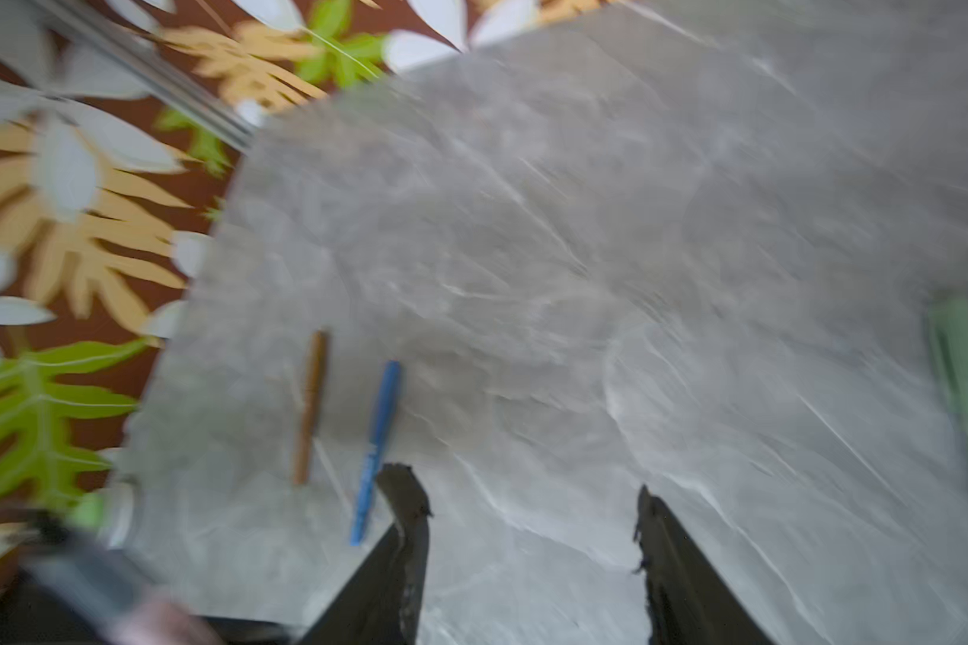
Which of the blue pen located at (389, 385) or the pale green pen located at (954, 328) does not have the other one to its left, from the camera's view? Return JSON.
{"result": "the blue pen"}
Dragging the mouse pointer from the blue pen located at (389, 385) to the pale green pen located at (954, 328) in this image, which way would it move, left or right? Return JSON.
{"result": "right"}
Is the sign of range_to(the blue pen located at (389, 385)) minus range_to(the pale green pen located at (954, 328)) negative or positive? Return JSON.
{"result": "positive"}
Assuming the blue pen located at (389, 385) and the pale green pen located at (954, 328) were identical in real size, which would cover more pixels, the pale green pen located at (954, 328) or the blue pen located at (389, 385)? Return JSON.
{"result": "the pale green pen"}
